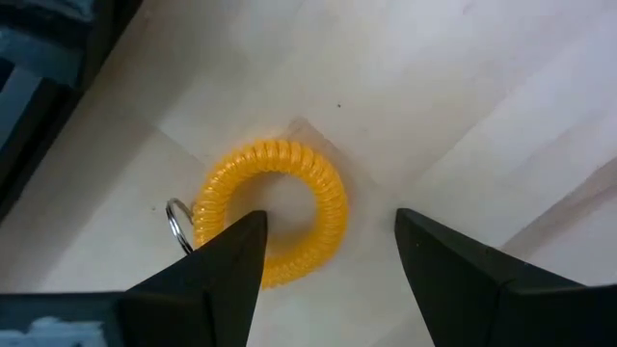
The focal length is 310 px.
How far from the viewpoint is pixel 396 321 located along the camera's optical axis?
12.6 cm

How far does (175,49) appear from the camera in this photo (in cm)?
8.9

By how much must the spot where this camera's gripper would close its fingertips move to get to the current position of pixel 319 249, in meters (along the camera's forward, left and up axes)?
(-0.005, 0.006, -0.007)

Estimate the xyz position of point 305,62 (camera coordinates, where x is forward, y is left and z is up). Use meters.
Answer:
(0.091, 0.001, 0.032)

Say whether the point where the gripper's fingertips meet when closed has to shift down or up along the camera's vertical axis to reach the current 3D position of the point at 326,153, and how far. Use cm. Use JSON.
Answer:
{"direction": "up", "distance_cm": 2.4}

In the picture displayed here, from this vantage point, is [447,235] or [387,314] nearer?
[447,235]

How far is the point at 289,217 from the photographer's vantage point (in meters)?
0.11

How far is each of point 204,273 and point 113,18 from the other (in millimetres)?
67

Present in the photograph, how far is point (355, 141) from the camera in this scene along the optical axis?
0.10 m

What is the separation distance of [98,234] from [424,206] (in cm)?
11.5

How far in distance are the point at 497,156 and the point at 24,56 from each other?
5.09 inches

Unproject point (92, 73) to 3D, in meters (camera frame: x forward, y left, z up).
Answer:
(0.073, 0.051, 0.023)

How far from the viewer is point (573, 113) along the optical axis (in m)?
0.10

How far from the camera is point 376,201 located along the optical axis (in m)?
0.11

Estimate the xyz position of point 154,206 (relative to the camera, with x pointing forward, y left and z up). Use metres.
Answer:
(0.107, 0.052, -0.012)

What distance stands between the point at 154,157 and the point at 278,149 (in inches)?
1.60

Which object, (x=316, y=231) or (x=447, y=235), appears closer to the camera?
(x=447, y=235)

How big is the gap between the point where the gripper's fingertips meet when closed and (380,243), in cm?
1.8

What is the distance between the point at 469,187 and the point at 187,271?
0.09 metres

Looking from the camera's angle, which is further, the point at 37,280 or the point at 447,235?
the point at 37,280

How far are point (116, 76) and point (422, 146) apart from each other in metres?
0.10

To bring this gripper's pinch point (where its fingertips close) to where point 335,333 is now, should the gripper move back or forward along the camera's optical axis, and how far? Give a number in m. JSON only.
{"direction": "forward", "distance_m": 0.019}

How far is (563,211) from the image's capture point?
0.11m

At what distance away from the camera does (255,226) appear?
88 millimetres

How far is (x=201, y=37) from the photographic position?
0.09 meters
